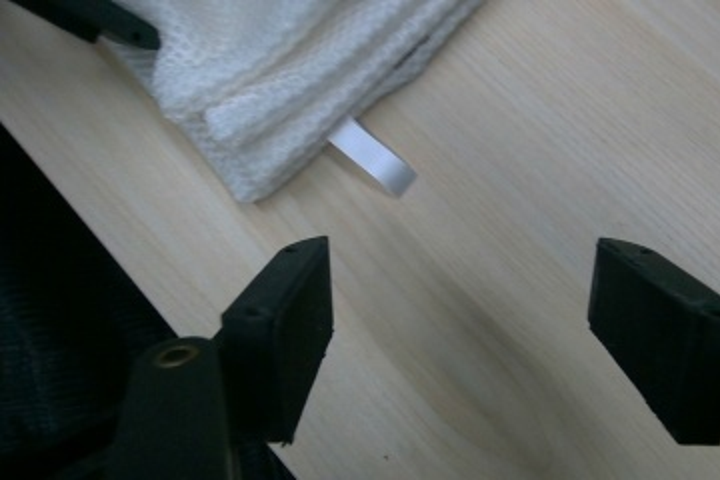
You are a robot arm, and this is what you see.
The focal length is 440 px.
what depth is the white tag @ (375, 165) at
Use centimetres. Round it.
It's about 15 cm away.
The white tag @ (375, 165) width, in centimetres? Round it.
Somewhere near 1 cm.
